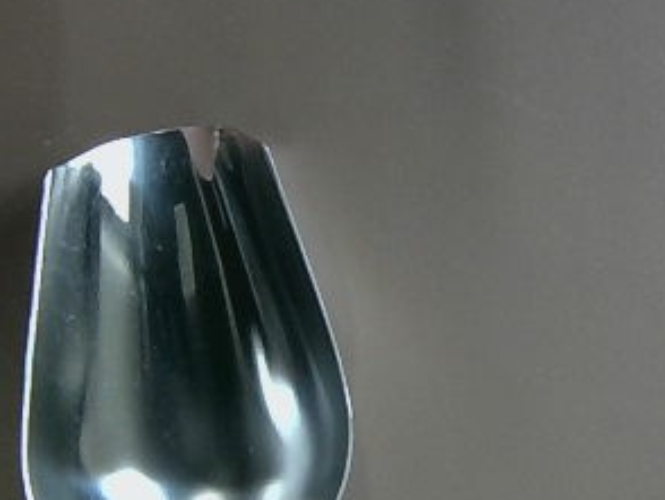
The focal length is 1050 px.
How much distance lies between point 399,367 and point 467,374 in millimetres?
23

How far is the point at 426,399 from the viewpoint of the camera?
1.126ft

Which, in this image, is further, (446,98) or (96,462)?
(446,98)

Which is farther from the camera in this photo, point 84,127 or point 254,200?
point 84,127

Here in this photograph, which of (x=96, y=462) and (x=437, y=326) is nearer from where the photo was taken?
(x=96, y=462)

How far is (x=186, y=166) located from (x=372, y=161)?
5.9 centimetres

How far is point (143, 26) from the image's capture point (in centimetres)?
35.2

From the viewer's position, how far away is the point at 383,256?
345mm

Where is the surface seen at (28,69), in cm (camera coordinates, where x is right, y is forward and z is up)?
(-9.7, 35.7, 5.8)

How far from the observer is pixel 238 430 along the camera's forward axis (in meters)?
0.321

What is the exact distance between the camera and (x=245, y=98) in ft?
1.144

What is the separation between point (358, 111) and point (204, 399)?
0.104m

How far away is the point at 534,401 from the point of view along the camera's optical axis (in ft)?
1.111

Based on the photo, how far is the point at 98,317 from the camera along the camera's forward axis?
1.077 feet

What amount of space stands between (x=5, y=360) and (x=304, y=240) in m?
0.105

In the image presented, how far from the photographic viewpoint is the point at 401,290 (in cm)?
34.4

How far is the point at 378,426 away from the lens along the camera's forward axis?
345 mm

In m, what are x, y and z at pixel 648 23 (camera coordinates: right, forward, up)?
(0.103, 0.335, 0.074)

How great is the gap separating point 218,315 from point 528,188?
0.107 m

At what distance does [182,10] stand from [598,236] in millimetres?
154

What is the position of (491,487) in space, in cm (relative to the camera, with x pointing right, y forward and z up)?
(5.2, 34.0, -7.9)
